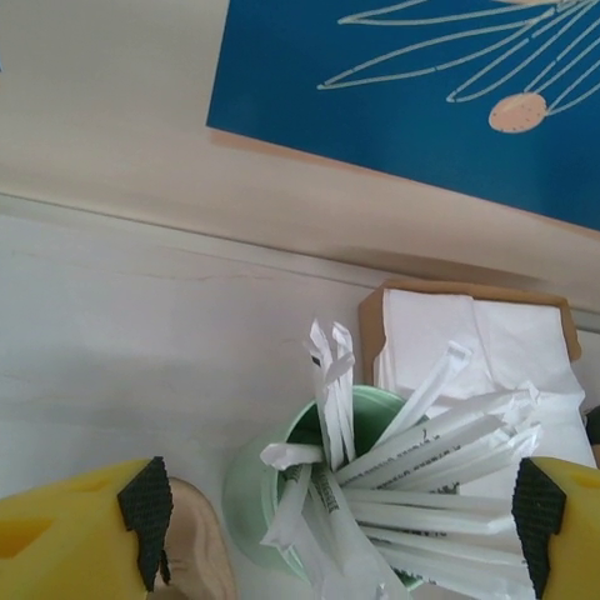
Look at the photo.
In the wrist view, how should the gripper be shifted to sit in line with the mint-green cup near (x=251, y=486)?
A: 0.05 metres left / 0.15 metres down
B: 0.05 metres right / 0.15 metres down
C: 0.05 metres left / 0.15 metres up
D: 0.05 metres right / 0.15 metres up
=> A: 0.05 metres left / 0.15 metres down
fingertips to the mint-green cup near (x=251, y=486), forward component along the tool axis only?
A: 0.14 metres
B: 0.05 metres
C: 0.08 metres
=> A: 0.14 metres
